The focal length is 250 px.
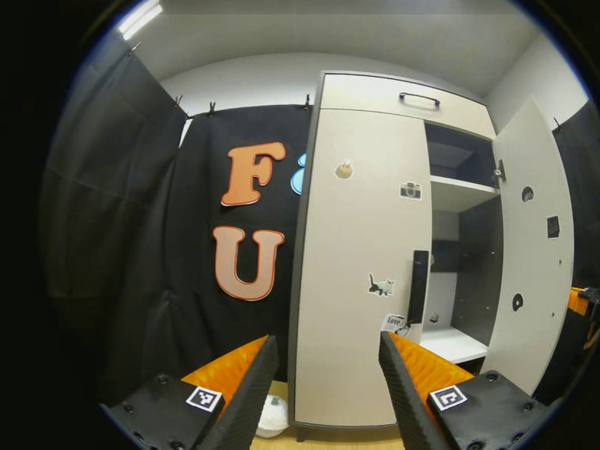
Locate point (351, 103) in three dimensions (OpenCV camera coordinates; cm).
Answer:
(11.2, -32.0, 48.6)

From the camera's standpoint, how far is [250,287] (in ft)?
3.351

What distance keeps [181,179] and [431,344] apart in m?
1.360

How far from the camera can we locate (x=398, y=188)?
0.435 metres

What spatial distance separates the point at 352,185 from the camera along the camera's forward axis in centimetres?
45.2

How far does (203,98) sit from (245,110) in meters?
0.690

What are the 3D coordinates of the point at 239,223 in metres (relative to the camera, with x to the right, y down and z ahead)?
(-0.273, -0.007, 1.075)

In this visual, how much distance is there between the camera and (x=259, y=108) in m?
1.170

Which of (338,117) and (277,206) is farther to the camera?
(277,206)

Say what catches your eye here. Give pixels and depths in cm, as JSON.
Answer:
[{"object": "black vertical handle", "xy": [419, 286], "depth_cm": 38.8}, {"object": "top drawer", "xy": [406, 98], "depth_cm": 46.9}]

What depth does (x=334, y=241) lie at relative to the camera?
0.443 metres

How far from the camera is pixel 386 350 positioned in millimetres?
116

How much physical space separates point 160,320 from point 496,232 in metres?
1.474

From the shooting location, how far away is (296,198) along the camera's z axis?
3.338 ft

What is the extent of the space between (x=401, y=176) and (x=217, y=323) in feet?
3.574

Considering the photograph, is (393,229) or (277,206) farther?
(277,206)

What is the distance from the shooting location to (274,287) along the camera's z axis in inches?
39.22

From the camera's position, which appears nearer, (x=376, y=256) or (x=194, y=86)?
(x=376, y=256)
